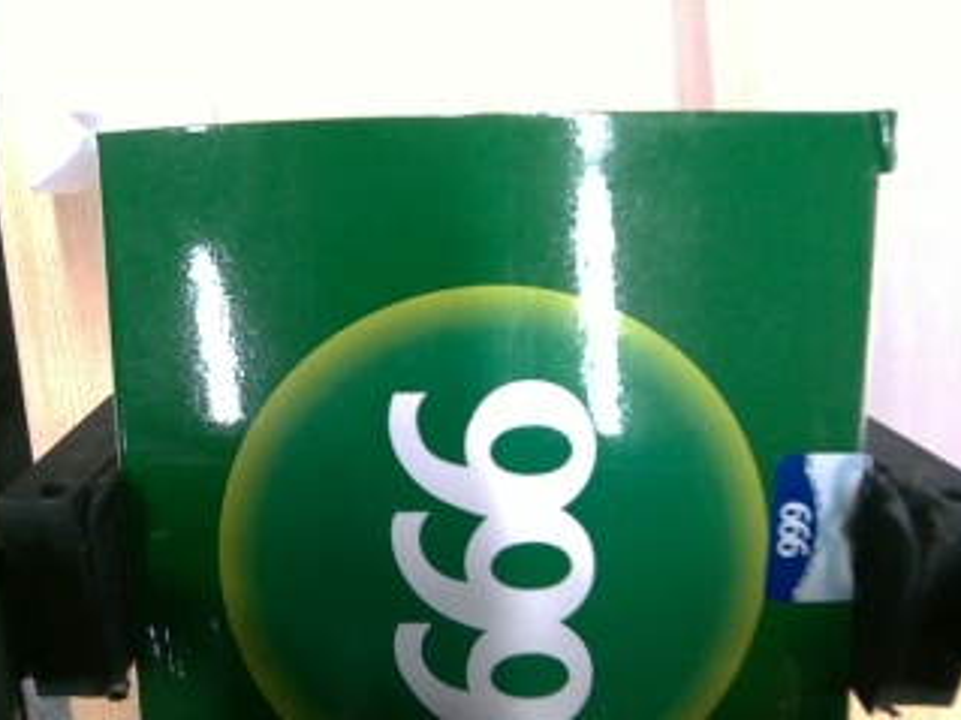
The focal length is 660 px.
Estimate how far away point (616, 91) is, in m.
0.240
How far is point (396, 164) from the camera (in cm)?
6.3
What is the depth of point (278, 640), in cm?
7.2
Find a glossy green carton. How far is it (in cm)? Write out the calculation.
Location: (489, 332)
Endpoints: (118, 417), (860, 417)
Size in the image = 860 - 118 = 742 px
Physical size ≈ 7.9 cm
Distance from the camera = focal length × physical size / size in the image = 660 × 7.9 / 742 = 7.0 cm
